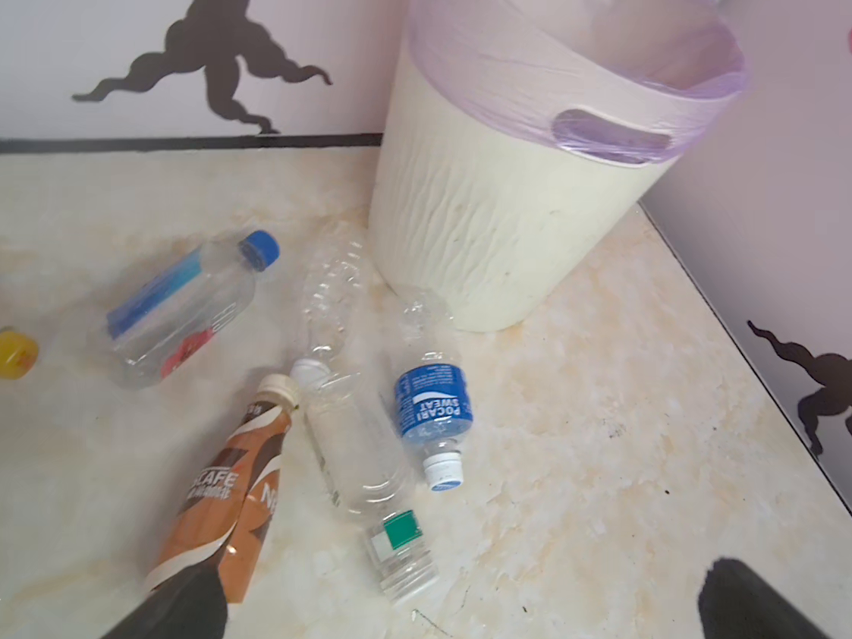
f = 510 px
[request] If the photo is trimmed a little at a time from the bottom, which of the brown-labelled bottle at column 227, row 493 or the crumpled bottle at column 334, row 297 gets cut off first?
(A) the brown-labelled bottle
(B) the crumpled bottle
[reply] A
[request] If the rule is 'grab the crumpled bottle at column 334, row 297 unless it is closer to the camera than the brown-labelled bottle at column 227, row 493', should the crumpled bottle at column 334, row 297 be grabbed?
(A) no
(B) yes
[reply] B
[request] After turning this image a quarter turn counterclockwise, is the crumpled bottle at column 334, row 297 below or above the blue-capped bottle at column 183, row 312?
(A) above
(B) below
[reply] A
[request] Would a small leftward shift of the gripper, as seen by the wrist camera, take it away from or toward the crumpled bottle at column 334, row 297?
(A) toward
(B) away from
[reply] A
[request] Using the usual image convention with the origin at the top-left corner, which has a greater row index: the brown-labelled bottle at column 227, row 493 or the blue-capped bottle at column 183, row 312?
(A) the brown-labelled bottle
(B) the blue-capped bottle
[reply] A
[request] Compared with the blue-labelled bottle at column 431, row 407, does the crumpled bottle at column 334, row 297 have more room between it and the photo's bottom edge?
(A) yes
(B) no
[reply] A
